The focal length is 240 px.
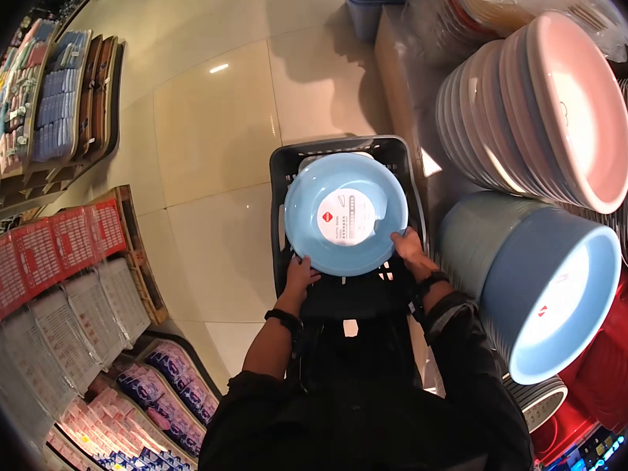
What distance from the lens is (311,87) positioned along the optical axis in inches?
38.49

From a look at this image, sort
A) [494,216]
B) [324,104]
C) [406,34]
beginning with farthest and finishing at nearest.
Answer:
[324,104], [406,34], [494,216]

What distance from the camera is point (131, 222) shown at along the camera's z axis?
1260mm

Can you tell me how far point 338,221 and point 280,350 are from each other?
1.382ft

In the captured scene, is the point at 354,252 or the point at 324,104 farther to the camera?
the point at 324,104

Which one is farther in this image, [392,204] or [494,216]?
[392,204]

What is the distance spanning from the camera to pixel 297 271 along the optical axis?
21.88 inches

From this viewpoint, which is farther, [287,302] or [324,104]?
[324,104]

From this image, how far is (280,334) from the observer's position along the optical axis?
0.426 m

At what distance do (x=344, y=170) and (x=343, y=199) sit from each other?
8.8 cm

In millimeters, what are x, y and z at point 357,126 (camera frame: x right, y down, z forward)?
(195, -499, 1012)

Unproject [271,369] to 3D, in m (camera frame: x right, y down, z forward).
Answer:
(-0.076, 0.236, 0.374)

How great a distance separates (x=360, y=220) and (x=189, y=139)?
1.027 m

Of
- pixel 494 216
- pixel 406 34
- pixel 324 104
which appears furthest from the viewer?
pixel 324 104

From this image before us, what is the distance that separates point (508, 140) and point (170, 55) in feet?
5.654

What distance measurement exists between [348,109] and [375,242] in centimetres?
67.5

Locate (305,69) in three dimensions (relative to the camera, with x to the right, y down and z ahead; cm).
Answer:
(-5.0, -79.4, 95.4)

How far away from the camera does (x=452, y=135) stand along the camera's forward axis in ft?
1.496

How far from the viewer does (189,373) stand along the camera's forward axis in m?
1.371

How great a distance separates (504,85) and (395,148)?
1.412 feet

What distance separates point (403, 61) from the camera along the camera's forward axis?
0.563 meters

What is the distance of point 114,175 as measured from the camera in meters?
1.197

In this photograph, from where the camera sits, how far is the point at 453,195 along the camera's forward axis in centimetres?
62.2
